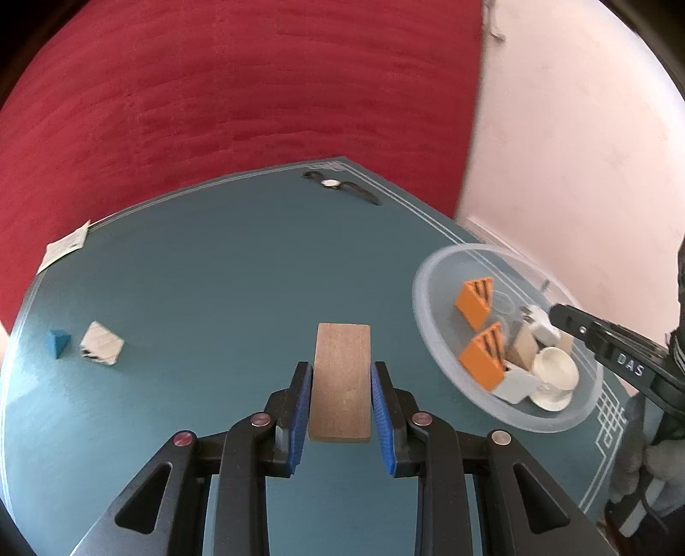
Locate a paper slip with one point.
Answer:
(64, 248)

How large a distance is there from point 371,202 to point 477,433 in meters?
0.364

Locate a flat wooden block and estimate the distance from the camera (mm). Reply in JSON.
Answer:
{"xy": [341, 381], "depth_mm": 116}

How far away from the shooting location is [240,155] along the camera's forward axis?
48.8 cm

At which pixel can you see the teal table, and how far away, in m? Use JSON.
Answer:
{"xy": [214, 278], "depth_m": 0.265}

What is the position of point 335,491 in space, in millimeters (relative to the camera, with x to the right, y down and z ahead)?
(-5, 120, 135)

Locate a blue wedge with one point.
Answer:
(57, 342)

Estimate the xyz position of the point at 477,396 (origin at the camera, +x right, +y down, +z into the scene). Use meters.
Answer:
(0.088, 0.063, 0.151)

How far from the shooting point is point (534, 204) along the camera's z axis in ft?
2.069

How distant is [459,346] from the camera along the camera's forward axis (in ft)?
0.708

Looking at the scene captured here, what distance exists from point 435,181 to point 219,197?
0.680 meters

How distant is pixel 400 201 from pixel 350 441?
0.405 m

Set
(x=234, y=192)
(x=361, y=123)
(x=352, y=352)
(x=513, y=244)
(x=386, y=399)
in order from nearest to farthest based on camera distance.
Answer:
(x=386, y=399)
(x=352, y=352)
(x=234, y=192)
(x=361, y=123)
(x=513, y=244)

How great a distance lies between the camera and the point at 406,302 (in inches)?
10.14

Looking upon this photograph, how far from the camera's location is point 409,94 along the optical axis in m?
0.537

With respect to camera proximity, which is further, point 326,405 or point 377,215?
point 377,215

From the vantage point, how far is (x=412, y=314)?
0.245 metres

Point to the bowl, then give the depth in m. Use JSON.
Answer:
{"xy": [433, 274], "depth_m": 0.240}

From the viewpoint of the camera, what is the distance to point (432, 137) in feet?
2.167

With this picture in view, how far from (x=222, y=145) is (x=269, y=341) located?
483 millimetres

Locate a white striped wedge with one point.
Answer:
(103, 349)

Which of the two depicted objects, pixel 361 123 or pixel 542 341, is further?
pixel 361 123

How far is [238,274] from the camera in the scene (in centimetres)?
27.1
